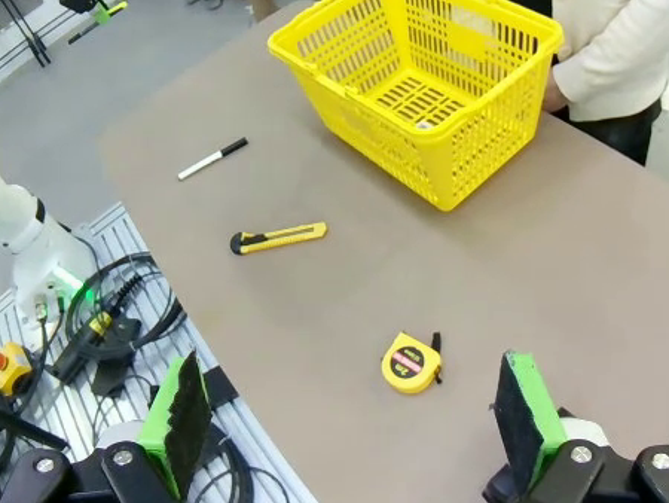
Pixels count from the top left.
To fit around the tape measure at pixel (x=409, y=362), the fingers should spread 2.6 in.
The Euclidean distance from the tape measure at pixel (x=409, y=362) to the basket at pixel (x=494, y=124) measures 11.6 in.
